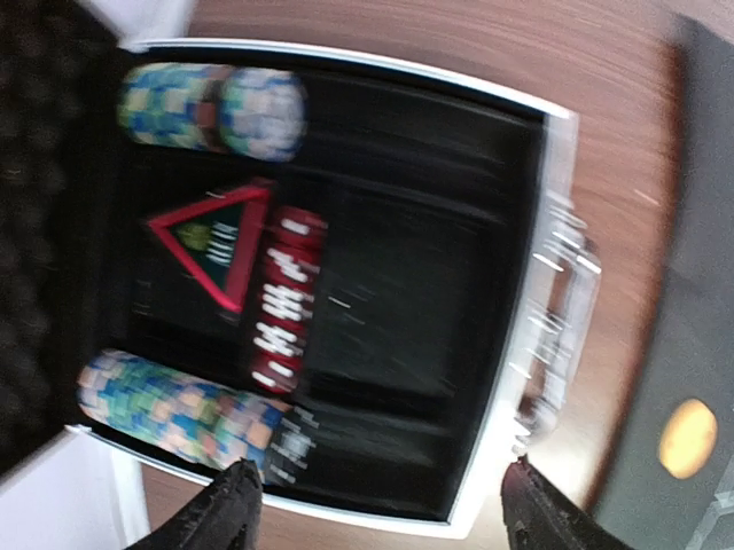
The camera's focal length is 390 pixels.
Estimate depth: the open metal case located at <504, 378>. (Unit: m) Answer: About 0.150 meters
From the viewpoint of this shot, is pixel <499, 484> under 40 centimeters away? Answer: Yes
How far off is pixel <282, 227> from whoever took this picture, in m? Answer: About 0.158 meters
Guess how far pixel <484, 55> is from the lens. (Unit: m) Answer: About 0.169 meters
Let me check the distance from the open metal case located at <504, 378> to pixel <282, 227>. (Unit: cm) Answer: About 11.2 centimeters
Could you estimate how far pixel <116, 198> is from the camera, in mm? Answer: About 144 millimeters
